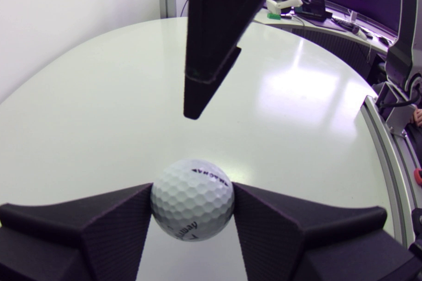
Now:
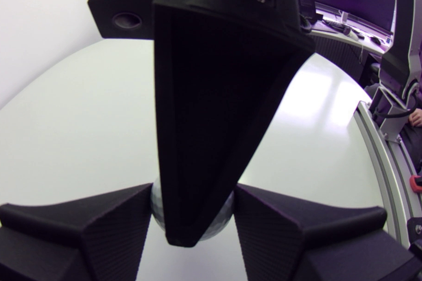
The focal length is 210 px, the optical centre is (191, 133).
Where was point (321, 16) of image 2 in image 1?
[330, 14]
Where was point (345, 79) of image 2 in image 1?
[353, 75]
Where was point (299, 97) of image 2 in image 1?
[307, 92]
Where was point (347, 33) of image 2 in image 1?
[355, 32]
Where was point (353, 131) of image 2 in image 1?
[359, 124]
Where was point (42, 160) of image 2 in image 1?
[52, 146]
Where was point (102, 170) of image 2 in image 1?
[113, 156]
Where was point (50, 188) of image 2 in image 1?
[59, 173]
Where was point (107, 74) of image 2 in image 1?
[118, 64]
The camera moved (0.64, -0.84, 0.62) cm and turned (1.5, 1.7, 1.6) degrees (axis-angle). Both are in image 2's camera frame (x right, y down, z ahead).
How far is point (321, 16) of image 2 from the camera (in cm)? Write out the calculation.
Same point in image 1: (330, 14)
Lens distortion: too large to triangulate
Estimated depth ≈ 117.4 cm
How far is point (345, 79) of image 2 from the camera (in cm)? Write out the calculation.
Same point in image 1: (353, 75)
Lens distortion: too large to triangulate
Estimated depth ≈ 47.9 cm
